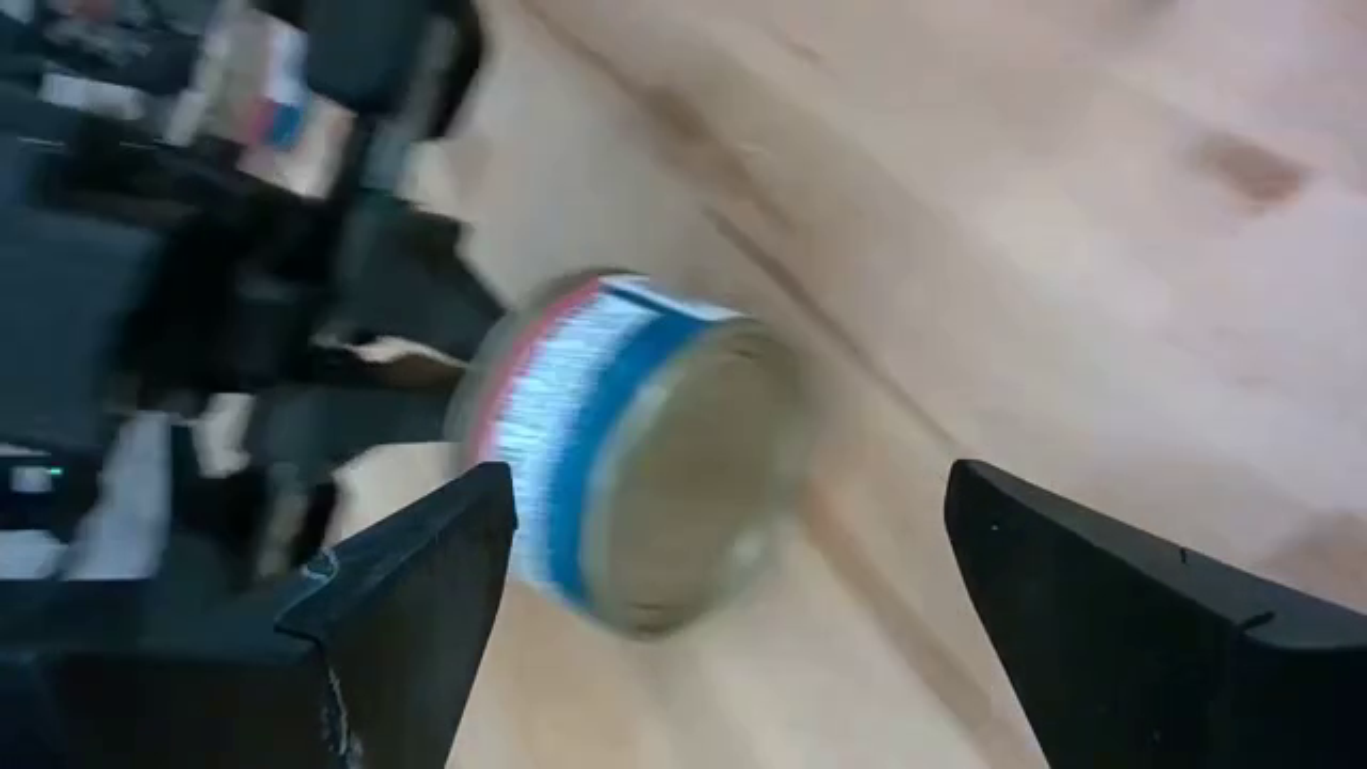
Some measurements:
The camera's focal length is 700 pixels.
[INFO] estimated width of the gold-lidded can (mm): 87
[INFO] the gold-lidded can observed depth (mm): 141
